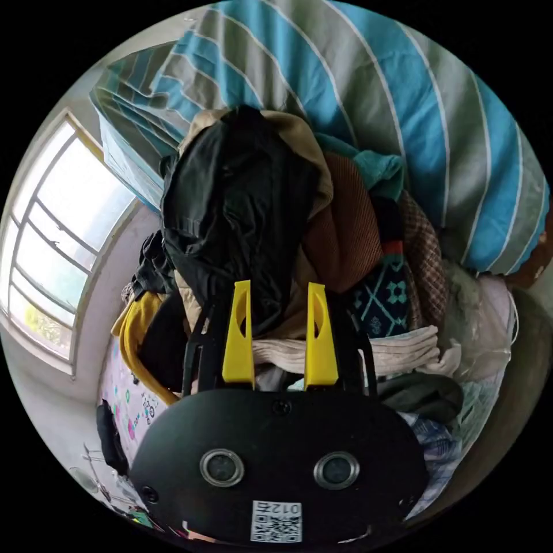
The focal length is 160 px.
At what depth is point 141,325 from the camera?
0.510 metres

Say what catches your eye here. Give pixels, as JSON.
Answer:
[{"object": "black pants", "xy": [230, 213]}, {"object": "brown knit", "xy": [345, 230]}]
